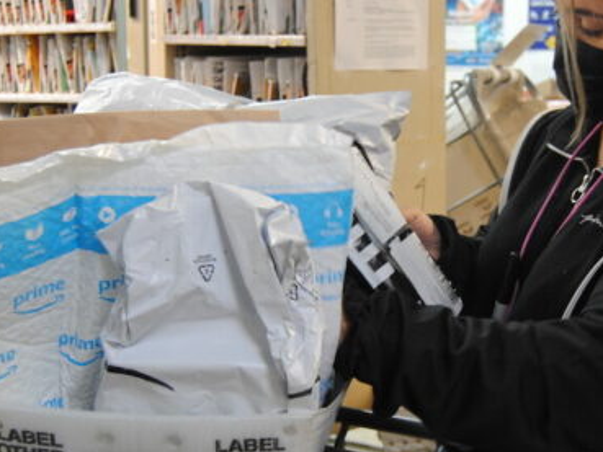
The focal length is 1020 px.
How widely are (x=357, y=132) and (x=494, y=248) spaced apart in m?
0.36

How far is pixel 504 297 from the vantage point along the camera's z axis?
131cm

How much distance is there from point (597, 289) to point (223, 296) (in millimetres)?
416

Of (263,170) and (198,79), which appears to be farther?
(198,79)

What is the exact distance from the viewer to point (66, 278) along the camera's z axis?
2.89 feet

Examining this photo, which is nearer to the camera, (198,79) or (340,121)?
(340,121)

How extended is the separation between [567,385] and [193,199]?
1.31 ft

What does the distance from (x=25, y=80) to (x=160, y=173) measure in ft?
10.2

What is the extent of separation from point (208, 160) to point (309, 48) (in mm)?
2352

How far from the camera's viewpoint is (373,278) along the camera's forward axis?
102cm

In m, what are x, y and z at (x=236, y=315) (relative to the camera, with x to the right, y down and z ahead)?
(-0.05, 0.07, 0.83)

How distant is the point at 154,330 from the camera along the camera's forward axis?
83 centimetres

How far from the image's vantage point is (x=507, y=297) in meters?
1.30

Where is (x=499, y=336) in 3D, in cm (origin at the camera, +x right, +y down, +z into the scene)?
(19, 11, 97)

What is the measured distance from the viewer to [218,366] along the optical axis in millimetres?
819

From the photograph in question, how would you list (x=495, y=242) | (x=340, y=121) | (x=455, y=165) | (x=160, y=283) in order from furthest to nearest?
(x=455, y=165) > (x=495, y=242) > (x=340, y=121) > (x=160, y=283)

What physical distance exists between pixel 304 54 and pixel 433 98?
0.47 metres

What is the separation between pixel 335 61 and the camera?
319 centimetres

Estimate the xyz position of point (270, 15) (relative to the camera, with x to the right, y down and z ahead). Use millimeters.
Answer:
(-98, -680, 3306)

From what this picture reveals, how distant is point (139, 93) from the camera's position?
1.16 m

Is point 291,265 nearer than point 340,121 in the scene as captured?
Yes

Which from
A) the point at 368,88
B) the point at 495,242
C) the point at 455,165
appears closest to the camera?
the point at 495,242

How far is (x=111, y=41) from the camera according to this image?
141 inches
